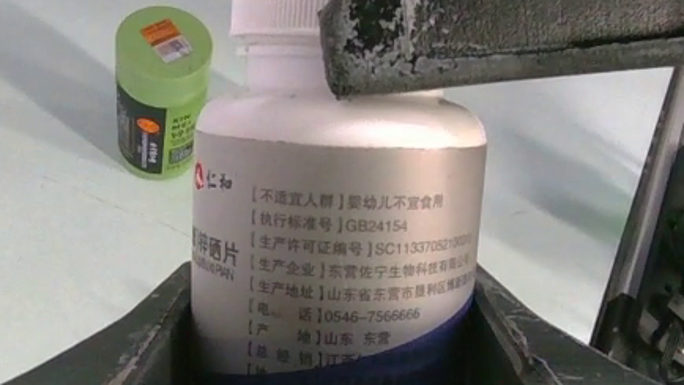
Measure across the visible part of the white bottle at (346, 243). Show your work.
Physical size ≈ 4.9 cm
Edge pixels: (192, 229), (476, 255)
Apparent size = √((476 − 192)² + (255 − 229)²) = 285 px
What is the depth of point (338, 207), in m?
0.103
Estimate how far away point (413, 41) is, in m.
0.095
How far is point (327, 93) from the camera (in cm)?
10.5
